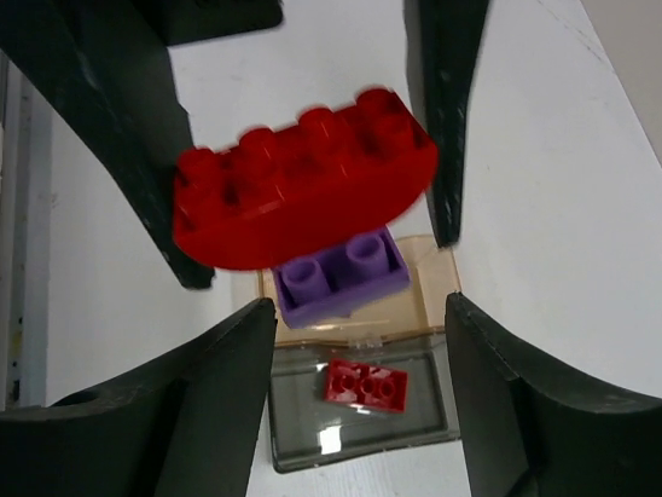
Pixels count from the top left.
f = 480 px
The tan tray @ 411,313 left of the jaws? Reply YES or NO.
NO
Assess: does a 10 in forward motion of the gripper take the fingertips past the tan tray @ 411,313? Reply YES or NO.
YES
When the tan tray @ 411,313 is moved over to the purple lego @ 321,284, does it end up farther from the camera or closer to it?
Closer
